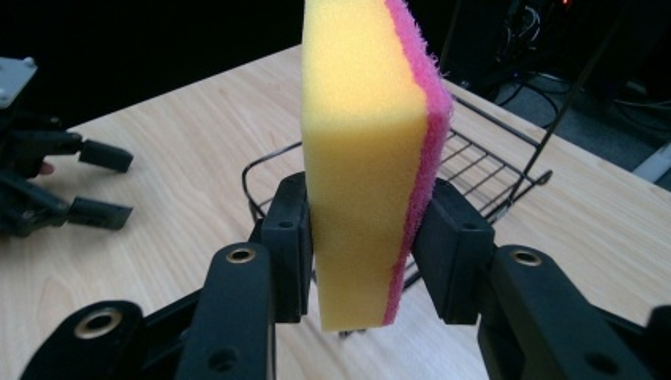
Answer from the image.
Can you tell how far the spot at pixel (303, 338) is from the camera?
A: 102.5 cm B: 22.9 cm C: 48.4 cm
B
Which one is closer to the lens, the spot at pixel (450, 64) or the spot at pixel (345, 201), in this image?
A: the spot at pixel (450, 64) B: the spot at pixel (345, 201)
B
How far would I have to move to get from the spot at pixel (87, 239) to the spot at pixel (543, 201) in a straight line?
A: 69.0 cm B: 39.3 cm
B
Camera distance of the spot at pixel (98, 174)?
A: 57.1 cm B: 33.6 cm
B
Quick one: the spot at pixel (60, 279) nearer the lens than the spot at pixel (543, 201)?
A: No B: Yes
B
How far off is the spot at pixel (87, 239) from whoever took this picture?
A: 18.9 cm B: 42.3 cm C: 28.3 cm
C
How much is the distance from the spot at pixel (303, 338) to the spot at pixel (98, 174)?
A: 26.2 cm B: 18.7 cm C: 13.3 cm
A
